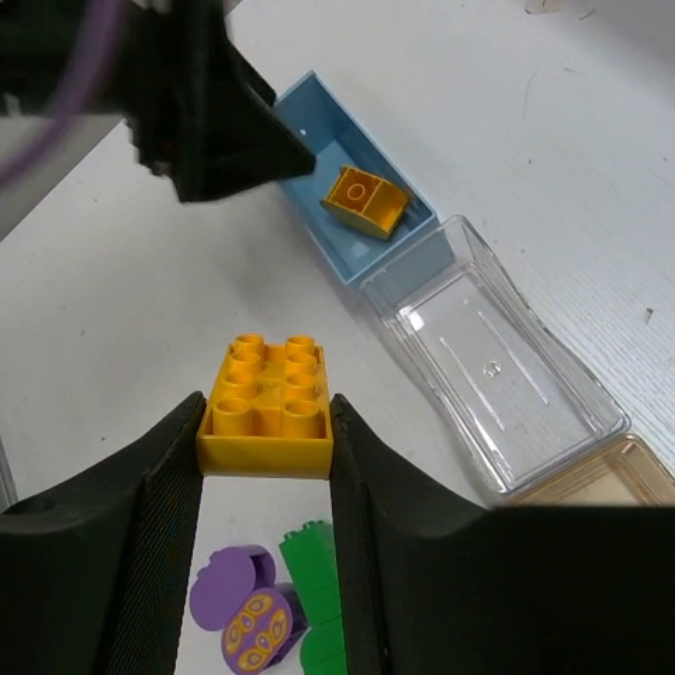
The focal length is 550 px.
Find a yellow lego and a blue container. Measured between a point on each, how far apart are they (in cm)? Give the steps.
Yellow lego: pixel (370, 204), depth ≈ 40.2 cm
Blue container: pixel (308, 108), depth ≈ 44.0 cm
Gap in the image plane ≈ 9.7 cm
Depth gap = 44.0 - 40.2 = 3.8 cm
Total distance = √(gap in the image plane² + depth gap²) = √(9.7² + 3.8²) = 10.4 cm
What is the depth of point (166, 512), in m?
0.096
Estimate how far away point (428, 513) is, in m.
0.074
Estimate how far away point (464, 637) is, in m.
0.044
